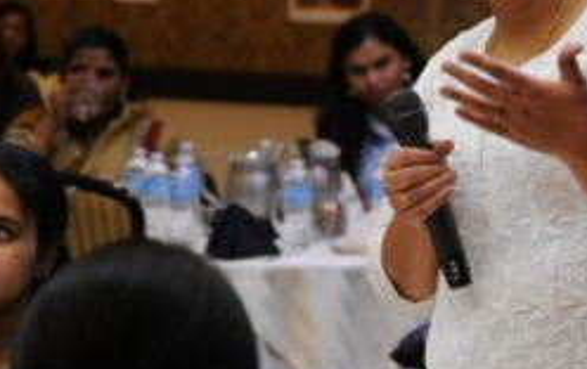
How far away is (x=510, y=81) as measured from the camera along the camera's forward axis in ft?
7.85

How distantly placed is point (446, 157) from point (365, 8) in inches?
252

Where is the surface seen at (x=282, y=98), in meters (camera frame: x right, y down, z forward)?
(-0.05, -0.37, 9.38)

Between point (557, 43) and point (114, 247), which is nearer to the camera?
point (114, 247)

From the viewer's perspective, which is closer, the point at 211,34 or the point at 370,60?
the point at 370,60

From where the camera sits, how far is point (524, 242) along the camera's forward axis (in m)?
2.72

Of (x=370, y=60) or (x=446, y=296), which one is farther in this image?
(x=370, y=60)

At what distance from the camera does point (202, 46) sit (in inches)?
385

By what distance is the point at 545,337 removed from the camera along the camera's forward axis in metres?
2.70

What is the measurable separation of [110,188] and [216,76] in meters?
4.43

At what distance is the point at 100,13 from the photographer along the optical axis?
10.2m

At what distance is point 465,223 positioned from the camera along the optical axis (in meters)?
2.78

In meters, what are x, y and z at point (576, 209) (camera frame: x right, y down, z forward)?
(0.35, 0.03, 2.70)

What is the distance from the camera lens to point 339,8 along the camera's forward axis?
9.19 metres

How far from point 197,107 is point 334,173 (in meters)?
3.71

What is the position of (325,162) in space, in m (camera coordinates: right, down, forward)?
(0.09, -0.06, 6.24)

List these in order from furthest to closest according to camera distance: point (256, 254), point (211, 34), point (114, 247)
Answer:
point (211, 34) → point (256, 254) → point (114, 247)

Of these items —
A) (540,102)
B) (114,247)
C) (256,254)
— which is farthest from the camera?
(256,254)

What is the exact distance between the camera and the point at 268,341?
552 cm

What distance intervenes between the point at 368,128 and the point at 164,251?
5007 mm

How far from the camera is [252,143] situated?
9482 millimetres

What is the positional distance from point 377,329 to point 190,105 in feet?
14.5

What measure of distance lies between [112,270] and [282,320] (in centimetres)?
388
